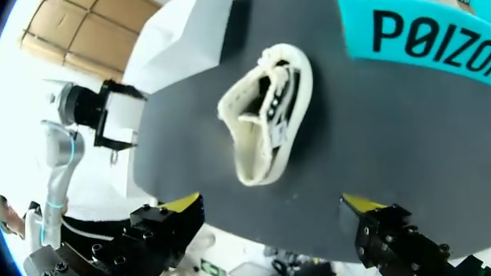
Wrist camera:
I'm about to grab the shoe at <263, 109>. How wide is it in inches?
5.3 inches
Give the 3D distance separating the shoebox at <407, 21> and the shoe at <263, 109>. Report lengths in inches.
9.5 inches
